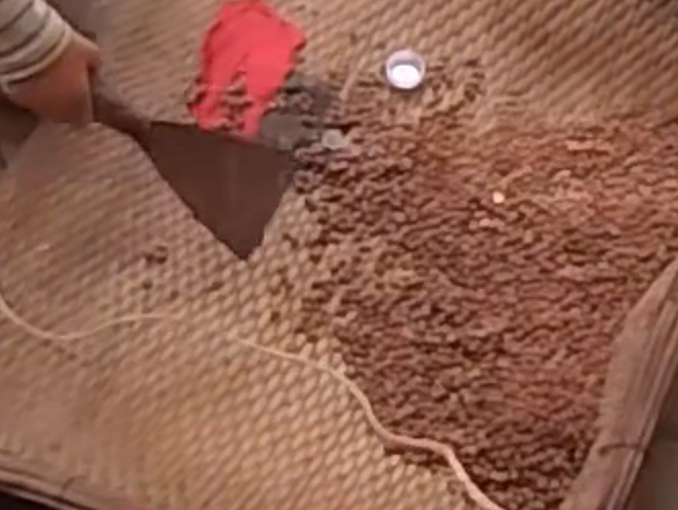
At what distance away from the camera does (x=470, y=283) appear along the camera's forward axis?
36.95 inches

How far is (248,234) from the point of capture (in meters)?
0.857

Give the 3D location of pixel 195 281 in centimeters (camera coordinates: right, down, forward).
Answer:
(-11.5, 2.1, 94.7)

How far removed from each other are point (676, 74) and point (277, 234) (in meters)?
0.355

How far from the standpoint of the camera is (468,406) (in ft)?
2.906

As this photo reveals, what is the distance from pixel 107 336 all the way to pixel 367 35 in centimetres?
34.4

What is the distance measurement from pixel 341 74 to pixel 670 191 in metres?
0.294

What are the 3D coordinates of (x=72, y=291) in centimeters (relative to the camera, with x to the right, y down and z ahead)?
(-20.9, 2.9, 93.4)

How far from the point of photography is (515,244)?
0.953 metres

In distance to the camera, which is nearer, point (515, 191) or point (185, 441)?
point (185, 441)

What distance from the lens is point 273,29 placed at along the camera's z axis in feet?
3.372

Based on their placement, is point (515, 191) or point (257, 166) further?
point (515, 191)

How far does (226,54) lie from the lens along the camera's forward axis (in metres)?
1.014

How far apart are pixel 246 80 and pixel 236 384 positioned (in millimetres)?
265

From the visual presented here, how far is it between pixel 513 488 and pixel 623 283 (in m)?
0.186

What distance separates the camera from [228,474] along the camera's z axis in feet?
2.802

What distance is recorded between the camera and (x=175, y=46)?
100.3 cm

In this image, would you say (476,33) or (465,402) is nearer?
(465,402)

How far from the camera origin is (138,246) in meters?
0.952

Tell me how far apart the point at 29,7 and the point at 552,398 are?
0.460 meters

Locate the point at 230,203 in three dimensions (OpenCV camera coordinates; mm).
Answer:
(-78, -37, 849)
